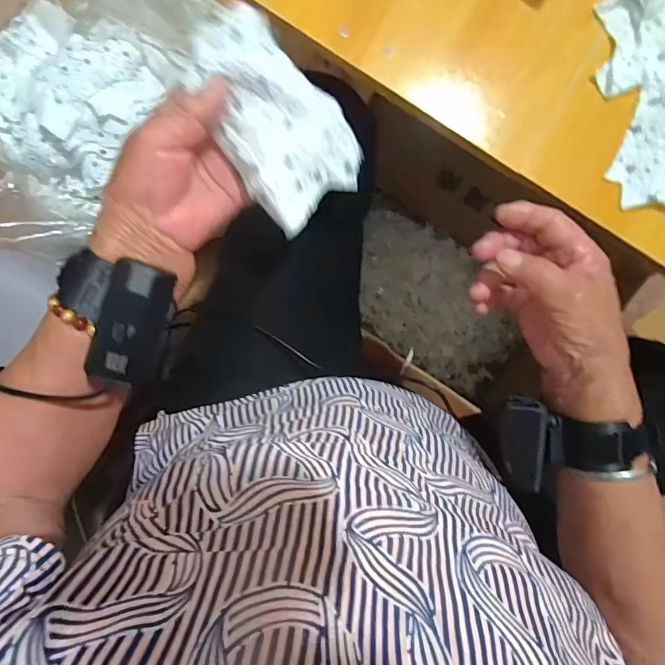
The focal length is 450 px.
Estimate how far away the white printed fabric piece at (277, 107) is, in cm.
29.0
